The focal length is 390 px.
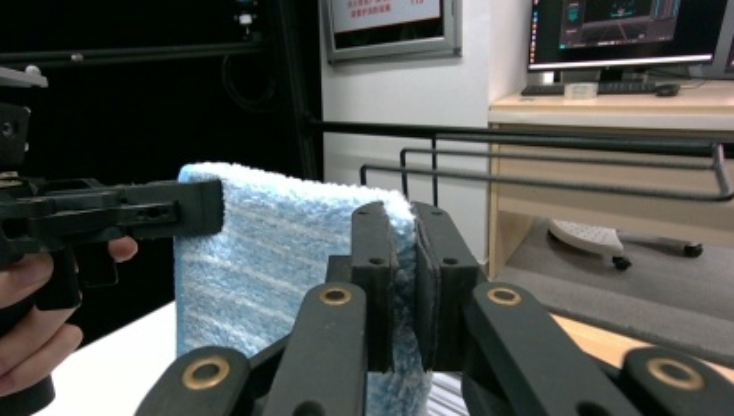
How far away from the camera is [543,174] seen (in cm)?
141.6

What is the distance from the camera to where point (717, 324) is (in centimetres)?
131.5

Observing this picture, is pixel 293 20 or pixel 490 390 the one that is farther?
pixel 293 20

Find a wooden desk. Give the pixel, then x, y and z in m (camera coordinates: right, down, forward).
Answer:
[609,109], at (0.744, -0.301, 1.189)

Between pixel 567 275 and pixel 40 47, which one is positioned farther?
pixel 567 275

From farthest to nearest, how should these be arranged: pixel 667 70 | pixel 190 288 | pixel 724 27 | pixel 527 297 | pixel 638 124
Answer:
pixel 667 70, pixel 724 27, pixel 638 124, pixel 190 288, pixel 527 297

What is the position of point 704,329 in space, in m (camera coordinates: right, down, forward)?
(1.126, 0.405, 1.296)

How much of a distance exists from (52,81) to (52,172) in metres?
0.254

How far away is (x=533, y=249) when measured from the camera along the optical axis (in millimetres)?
1898

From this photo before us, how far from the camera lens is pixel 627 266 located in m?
1.638

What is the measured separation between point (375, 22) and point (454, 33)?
34.1 centimetres

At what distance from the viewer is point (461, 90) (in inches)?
56.69

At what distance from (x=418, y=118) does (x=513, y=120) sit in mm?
380

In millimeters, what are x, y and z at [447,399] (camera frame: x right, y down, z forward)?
(82, 196, 397)

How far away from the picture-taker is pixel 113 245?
0.187 meters

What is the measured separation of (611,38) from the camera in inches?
57.46

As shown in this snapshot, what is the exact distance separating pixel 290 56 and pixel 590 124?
1084 millimetres

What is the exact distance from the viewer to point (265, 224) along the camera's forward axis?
0.160m
